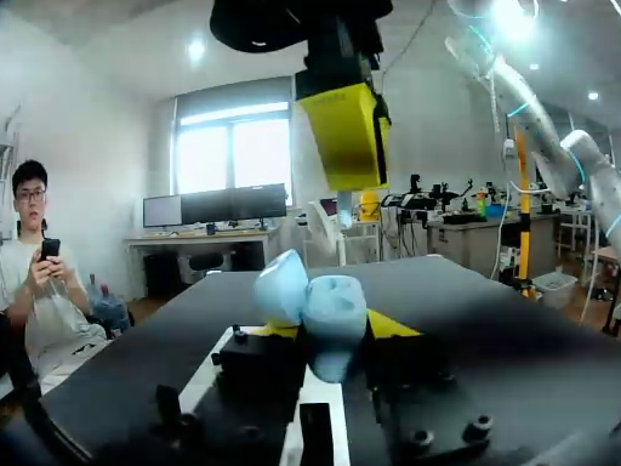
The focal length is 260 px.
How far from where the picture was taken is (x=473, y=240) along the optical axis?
4.372ft

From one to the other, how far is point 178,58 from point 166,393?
2971 millimetres

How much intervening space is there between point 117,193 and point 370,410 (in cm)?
288.6

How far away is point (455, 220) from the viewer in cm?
149.7

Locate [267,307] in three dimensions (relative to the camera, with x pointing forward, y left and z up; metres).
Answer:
(0.093, 0.016, -0.028)

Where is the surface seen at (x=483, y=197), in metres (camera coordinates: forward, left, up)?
(1.449, -1.180, 0.231)

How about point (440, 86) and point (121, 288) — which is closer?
point (121, 288)

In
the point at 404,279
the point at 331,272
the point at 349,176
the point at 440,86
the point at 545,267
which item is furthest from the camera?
the point at 440,86

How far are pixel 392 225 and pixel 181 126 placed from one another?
283.2 cm

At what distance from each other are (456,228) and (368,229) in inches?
42.25

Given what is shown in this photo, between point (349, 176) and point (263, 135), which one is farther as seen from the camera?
point (263, 135)

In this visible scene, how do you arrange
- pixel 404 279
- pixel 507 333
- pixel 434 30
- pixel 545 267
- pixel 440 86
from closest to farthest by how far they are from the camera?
pixel 507 333, pixel 404 279, pixel 545 267, pixel 434 30, pixel 440 86

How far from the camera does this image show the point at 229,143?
281.8cm

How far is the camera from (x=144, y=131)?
2.455 meters

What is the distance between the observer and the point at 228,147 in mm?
2819

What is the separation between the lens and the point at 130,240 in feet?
7.066

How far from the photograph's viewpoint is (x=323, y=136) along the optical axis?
3.47 inches

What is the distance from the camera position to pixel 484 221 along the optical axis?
4.544 feet

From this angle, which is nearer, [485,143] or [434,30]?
[434,30]

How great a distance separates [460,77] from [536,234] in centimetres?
226.8

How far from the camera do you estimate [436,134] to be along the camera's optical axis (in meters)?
2.489

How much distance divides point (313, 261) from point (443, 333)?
1.986 meters

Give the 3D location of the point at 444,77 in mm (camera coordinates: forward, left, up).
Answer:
(2374, -1610, 1899)
